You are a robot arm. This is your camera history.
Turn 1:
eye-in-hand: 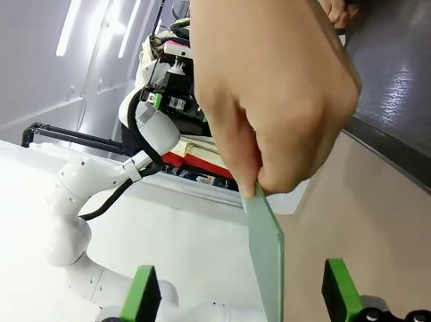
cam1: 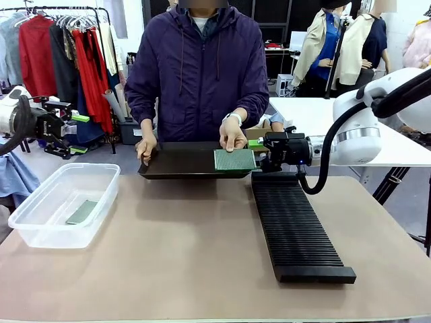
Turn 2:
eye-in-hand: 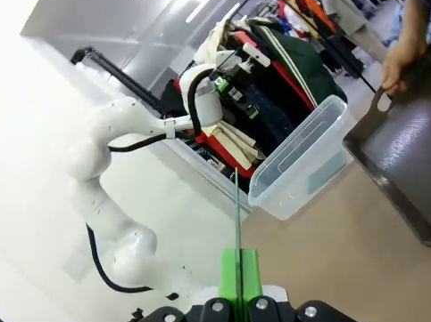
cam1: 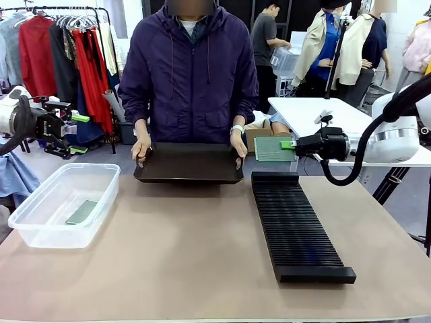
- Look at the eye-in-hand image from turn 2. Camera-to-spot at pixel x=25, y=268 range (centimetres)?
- 248.6 cm
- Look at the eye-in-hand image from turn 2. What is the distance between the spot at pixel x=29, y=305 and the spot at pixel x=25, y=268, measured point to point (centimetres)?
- 41.1 cm
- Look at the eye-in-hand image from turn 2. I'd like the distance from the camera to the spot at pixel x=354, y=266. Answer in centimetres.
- 44.4 cm
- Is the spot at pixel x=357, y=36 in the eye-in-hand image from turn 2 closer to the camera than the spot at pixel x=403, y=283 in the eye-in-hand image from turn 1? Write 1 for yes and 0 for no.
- 0
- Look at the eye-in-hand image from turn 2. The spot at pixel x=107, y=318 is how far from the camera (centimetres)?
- 251.3 cm
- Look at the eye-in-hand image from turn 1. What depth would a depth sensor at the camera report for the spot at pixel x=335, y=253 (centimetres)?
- 46.3 cm
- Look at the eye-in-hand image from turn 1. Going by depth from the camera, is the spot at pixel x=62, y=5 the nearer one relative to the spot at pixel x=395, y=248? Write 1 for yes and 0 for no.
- 0
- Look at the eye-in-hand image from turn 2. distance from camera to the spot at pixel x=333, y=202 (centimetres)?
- 63.6 cm
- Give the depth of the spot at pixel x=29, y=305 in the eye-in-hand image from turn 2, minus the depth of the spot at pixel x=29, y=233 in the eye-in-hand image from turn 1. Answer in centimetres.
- 60.3 cm
